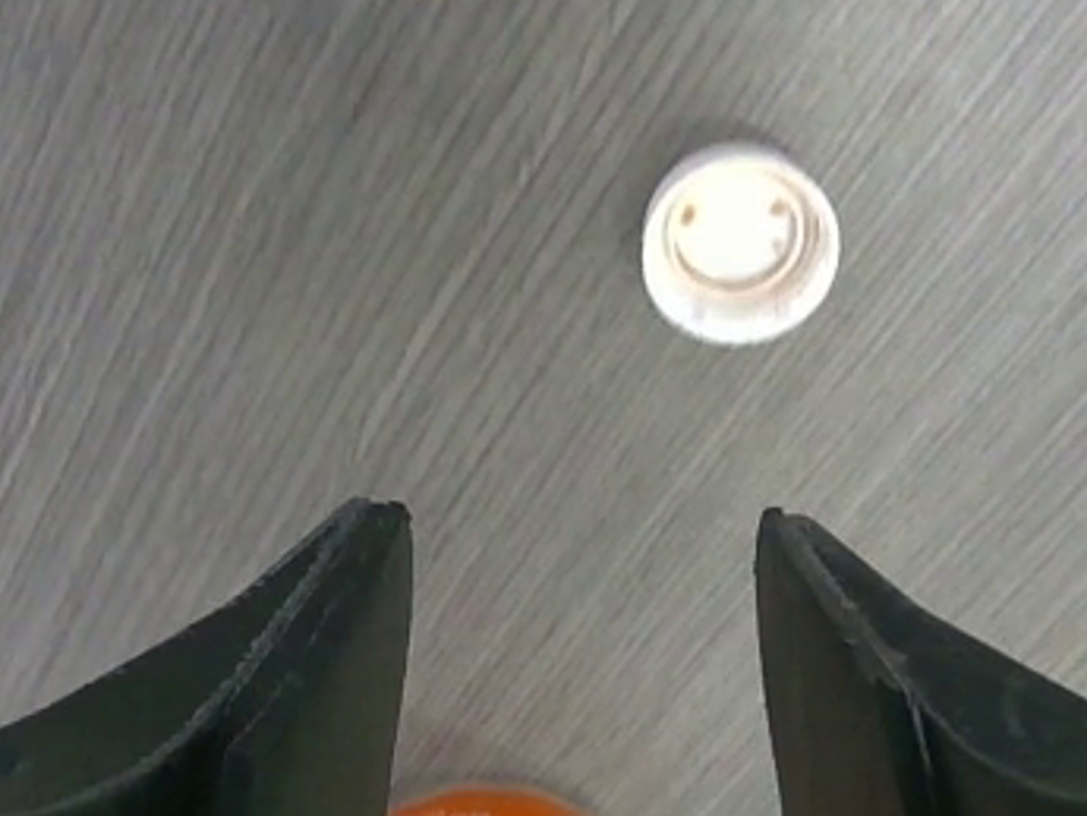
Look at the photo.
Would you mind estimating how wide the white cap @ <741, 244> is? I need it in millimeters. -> Around 31 mm, I'd say.
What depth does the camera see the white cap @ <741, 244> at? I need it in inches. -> It's 7.9 in away.
